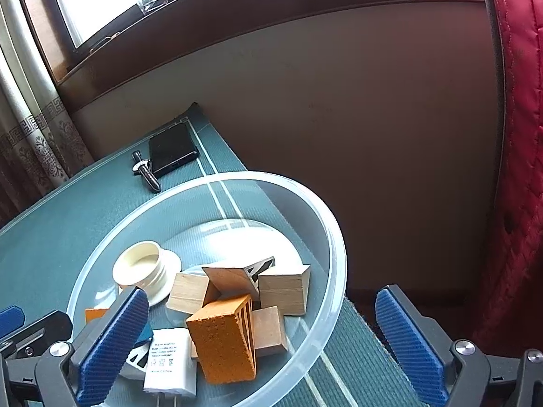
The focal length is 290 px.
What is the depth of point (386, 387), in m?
0.121
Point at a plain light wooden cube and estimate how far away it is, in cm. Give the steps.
Location: (284, 286)
Endpoints: (259, 290), (308, 290)
Apparent size = 308 − 259 = 49 px
Actual size ≈ 3.1 cm
Distance from the camera = focal length × actual size ÷ apparent size = 290 × 3.1 ÷ 49 = 18.3 cm
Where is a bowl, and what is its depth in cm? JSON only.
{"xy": [250, 217], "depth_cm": 26.2}
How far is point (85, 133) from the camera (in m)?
0.728
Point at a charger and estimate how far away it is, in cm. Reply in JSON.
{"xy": [170, 368], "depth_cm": 14.4}
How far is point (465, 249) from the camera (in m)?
0.568
